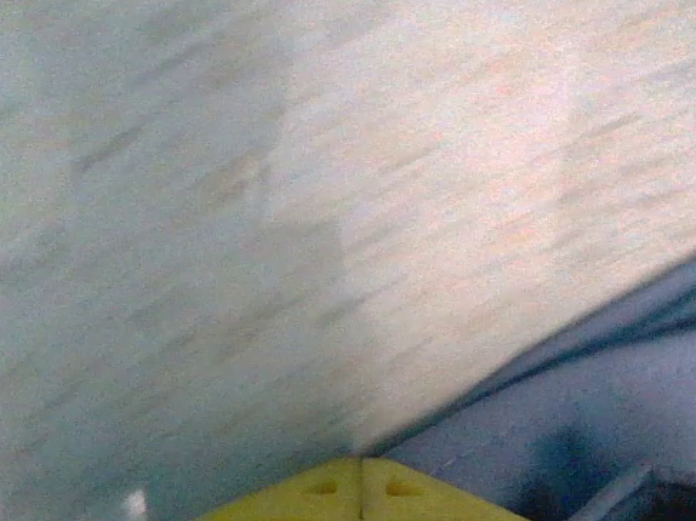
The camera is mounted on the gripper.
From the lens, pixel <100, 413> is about 8 cm away.
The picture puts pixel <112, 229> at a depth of 7 cm.
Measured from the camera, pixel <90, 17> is 7 cm away.
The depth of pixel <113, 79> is 7 cm.
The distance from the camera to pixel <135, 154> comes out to 7 cm.
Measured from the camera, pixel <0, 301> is 7 cm away.
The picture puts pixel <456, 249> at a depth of 9 cm.
